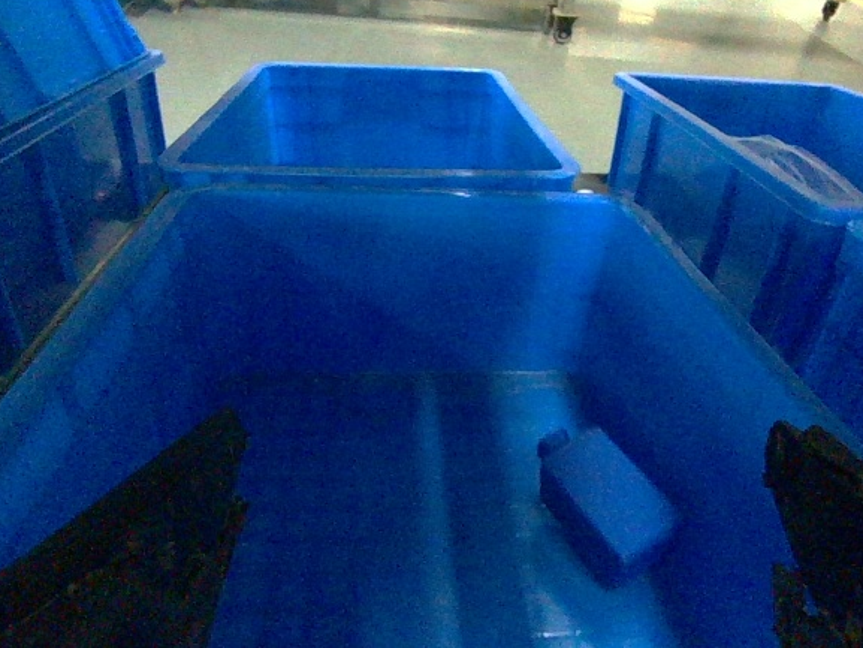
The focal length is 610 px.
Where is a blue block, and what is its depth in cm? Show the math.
Position in the image: (618, 521)
Edge pixels: (552, 450), (652, 561)
Size in pixels = sqrt((652 - 552)**2 + (561 - 450)**2) = 149 px
Actual size ~ 8.2 cm
Distance from the camera = focal length * actual size / size in pixels = 610 * 8.2 / 149 = 33.6 cm
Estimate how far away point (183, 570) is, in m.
0.080
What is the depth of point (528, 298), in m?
0.460
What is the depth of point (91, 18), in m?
0.627
